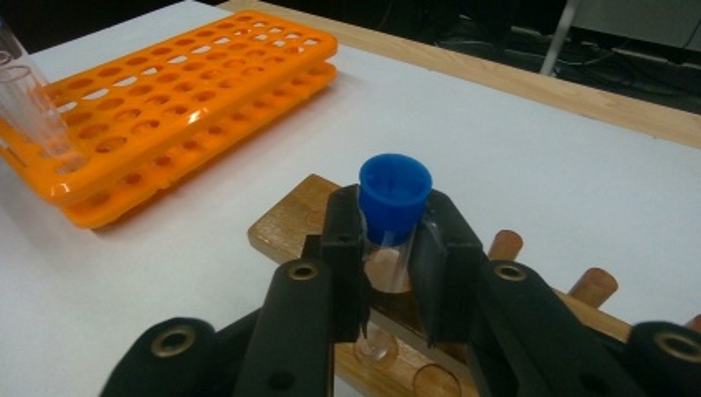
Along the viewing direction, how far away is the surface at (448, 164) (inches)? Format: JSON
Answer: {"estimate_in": 10.5}
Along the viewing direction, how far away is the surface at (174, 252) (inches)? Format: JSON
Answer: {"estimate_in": 8.5}
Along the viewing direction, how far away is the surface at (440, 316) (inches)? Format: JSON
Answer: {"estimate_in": 3.0}
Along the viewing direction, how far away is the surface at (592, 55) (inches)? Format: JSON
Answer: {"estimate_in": 66.9}
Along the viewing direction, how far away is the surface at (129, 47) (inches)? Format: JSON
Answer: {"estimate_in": 16.6}
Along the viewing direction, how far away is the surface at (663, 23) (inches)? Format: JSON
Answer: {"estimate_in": 48.5}
